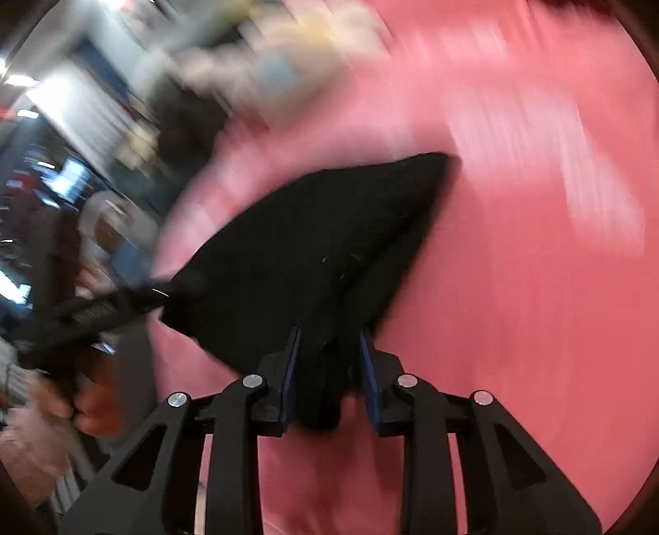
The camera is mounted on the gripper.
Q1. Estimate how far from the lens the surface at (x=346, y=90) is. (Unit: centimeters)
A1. Close to 51.7 cm.

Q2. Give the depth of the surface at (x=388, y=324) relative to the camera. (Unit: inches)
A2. Roughly 7.2 in from the viewpoint.

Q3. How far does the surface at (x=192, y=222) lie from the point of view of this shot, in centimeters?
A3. I'd say 51.3 cm.

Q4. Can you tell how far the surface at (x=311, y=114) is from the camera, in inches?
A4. It's roughly 20.7 in from the lens.

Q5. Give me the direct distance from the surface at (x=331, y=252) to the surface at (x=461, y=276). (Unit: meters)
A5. I'd say 0.102 m.

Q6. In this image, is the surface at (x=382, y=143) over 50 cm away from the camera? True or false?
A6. false

